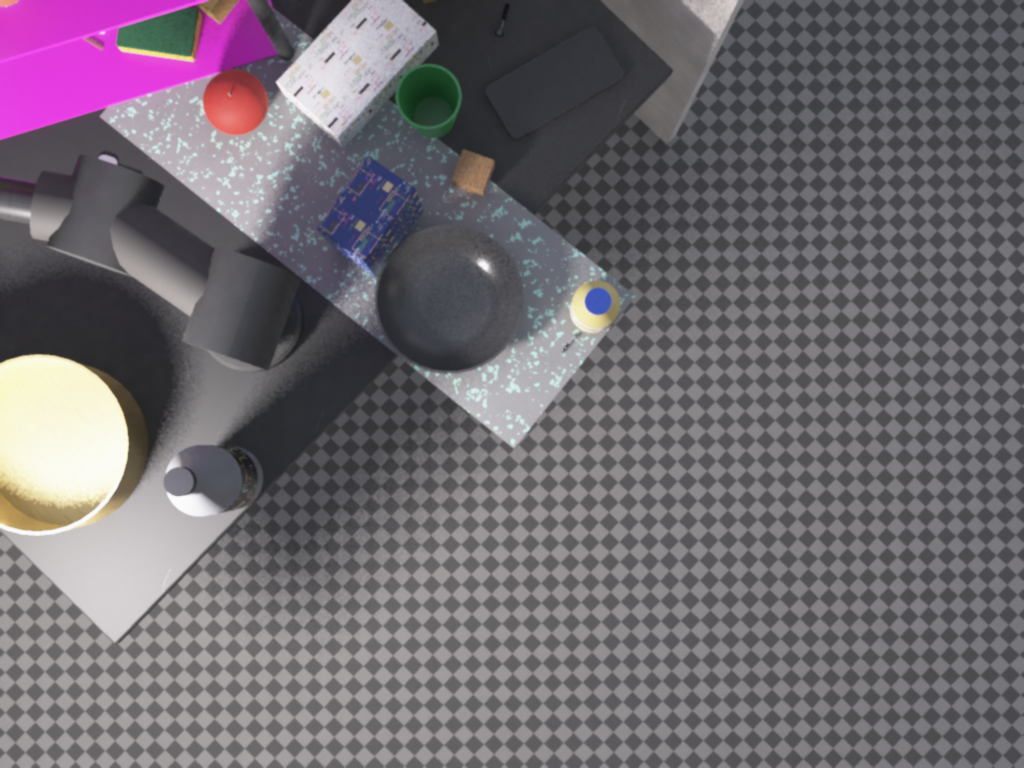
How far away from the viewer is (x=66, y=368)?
1.911m

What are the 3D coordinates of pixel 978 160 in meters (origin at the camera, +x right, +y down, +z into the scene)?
(0.761, -0.365, 2.635)

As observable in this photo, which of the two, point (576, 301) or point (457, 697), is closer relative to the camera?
point (576, 301)

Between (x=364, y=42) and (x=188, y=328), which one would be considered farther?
(x=364, y=42)

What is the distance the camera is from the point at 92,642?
2.599 meters

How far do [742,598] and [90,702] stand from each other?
1.061 metres

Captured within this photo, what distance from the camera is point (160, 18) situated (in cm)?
189.8

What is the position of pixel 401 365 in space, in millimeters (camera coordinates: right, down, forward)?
(-179, -30, 2619)

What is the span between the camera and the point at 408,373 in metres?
2.619

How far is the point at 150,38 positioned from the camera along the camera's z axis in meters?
1.897

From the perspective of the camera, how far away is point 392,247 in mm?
1879

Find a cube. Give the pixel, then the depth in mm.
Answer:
[473,172], 1886 mm

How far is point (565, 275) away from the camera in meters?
1.919

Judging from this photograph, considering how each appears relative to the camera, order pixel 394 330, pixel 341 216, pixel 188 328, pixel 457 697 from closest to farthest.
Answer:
pixel 188 328 → pixel 341 216 → pixel 394 330 → pixel 457 697

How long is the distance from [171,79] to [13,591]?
105.1 cm

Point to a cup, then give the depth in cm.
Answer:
[429, 99], 192.5 cm

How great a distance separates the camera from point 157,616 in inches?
102.39

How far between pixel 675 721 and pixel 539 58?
1168 millimetres

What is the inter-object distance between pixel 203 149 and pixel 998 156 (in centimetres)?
136.4
